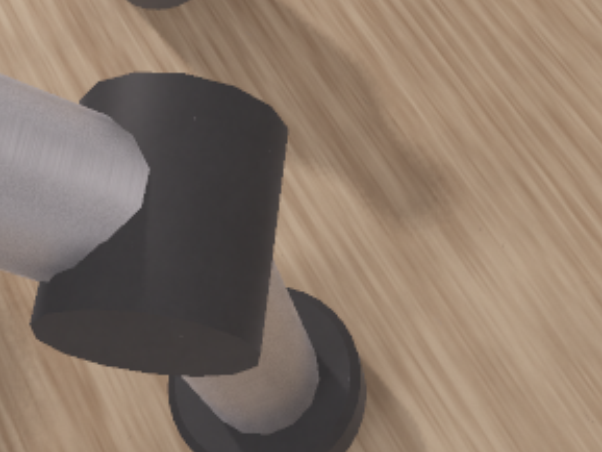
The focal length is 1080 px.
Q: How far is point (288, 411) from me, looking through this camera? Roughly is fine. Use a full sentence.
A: From the look of it, point (288, 411) is 43 cm from the camera.
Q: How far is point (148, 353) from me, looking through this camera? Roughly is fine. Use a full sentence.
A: From the look of it, point (148, 353) is 30 cm from the camera.
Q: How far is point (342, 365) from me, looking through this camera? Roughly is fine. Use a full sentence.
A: From the look of it, point (342, 365) is 45 cm from the camera.
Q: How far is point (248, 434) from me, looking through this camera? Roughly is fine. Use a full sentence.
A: From the look of it, point (248, 434) is 45 cm from the camera.
